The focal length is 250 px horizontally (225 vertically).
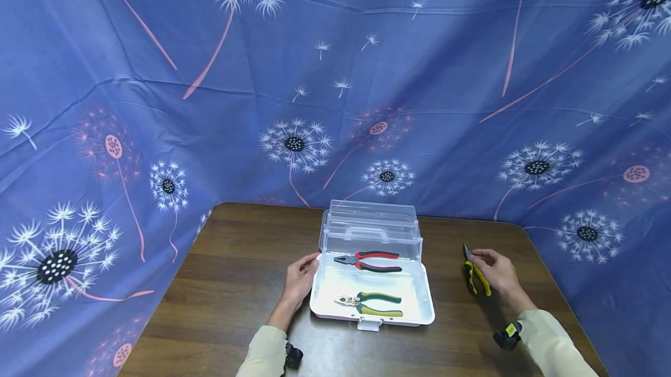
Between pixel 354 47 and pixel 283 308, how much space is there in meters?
0.550

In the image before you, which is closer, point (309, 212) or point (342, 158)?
point (342, 158)

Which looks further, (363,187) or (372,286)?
(363,187)

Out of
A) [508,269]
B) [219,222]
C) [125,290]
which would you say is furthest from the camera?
[219,222]

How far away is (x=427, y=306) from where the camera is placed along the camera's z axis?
0.554m

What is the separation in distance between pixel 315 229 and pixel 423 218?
0.382 metres

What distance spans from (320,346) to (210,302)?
0.286m

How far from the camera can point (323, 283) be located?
637 millimetres

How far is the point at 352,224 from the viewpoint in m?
0.747

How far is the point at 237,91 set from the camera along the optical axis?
1.620 ft

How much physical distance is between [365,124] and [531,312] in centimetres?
49.8

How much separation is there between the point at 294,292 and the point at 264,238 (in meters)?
0.265

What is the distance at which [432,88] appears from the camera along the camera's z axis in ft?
1.587

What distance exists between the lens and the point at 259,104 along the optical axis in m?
0.524

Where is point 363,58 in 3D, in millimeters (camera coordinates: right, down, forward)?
(51, -260, 449)

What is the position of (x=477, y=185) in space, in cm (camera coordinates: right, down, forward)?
(41.5, -0.9, 73.3)

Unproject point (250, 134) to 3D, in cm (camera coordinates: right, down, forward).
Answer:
(-20.2, -14.2, 58.6)

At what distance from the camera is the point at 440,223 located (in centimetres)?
85.6

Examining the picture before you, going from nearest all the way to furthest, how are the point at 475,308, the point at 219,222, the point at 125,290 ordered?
the point at 125,290
the point at 475,308
the point at 219,222

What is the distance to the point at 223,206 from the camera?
2.774ft

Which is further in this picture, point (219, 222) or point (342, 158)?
point (219, 222)

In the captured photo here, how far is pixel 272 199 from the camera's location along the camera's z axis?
80.4 centimetres

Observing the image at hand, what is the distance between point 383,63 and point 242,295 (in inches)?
25.56
